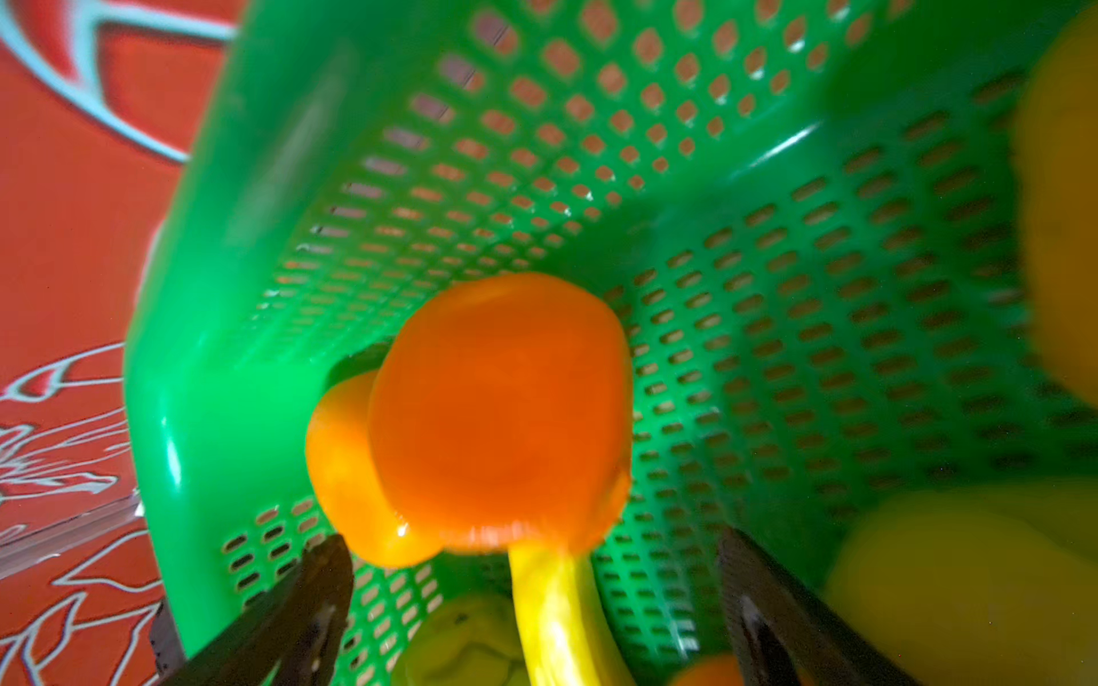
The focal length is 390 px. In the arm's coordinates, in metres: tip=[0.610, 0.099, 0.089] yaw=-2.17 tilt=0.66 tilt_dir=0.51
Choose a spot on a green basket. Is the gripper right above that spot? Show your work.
Green basket: at (749, 165)
Going straight down, the gripper lands at: (620, 455)
Error right in the image ≈ 0.032 m
Error up in the image ≈ 0.090 m
Image right, in the arm's axes = (cos(yaw), sin(yaw)) = (cos(-2.17), sin(-2.17)) = (-0.564, -0.826)
Image up, in the arm's axes = (-sin(yaw), cos(yaw)) = (0.826, -0.564)
Move = error right × image right + error up × image up = 0.032 × (-0.564, -0.826) + 0.090 × (0.826, -0.564) = (0.056, -0.077) m
Goal = tip + move = (0.610, 0.099) + (0.056, -0.077) = (0.666, 0.022) m
Length of the move = √(0.056² + (-0.077)²) = 0.095 m
Lined up (within 0.02 m)? 0.095 ≥ 0.02, so no
